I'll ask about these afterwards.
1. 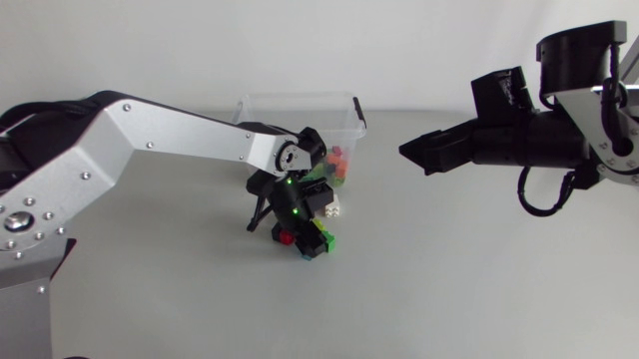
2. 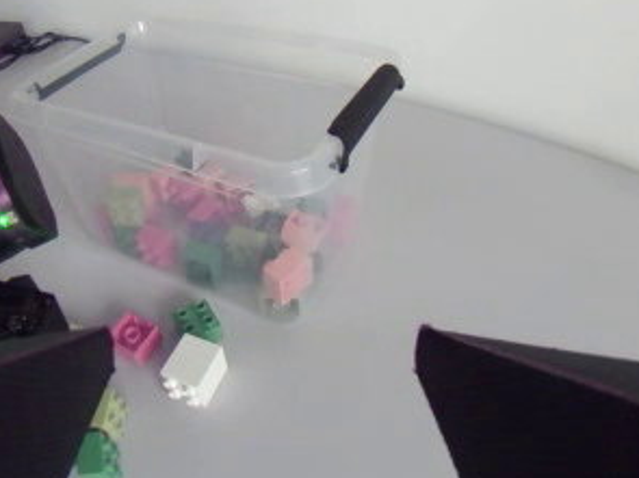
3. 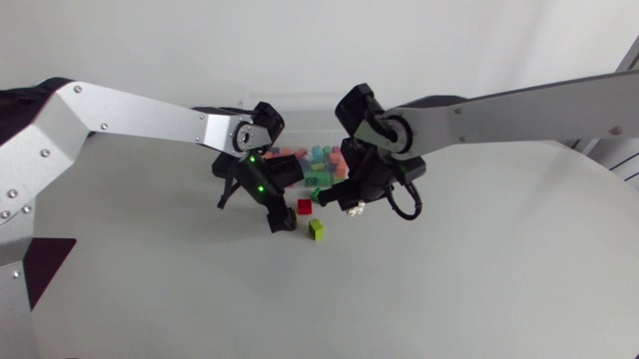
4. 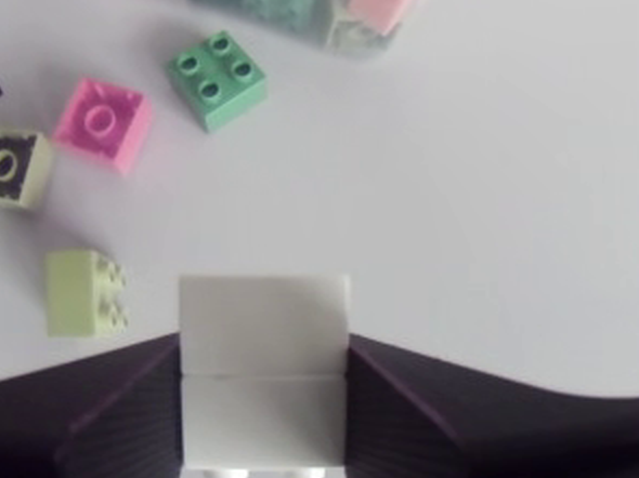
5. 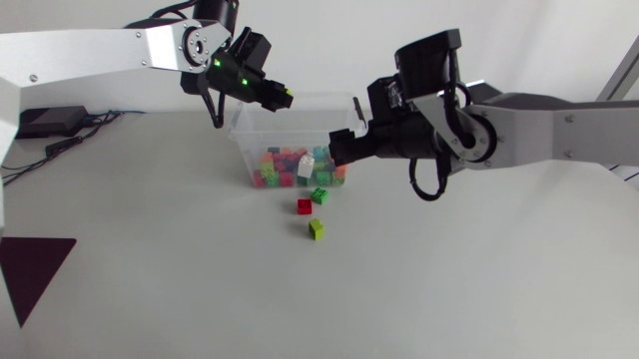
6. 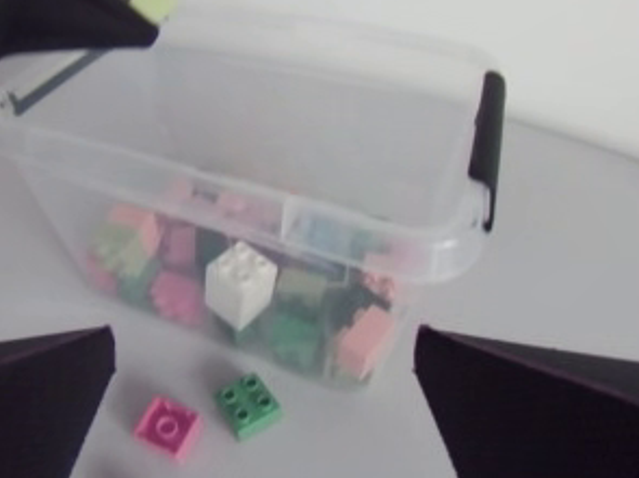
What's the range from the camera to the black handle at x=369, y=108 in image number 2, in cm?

29.8 cm

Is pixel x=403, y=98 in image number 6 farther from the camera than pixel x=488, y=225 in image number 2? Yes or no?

no

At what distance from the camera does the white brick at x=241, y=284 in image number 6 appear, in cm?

26.0 cm

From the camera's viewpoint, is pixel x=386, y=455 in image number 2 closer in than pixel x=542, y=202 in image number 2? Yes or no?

yes

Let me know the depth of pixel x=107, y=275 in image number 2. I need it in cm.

43.1 cm

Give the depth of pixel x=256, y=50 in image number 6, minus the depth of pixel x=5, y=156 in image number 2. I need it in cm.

12.8 cm

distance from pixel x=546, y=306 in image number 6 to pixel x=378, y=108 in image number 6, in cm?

20.9 cm

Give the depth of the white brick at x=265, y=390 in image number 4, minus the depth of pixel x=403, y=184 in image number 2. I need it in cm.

-44.4 cm

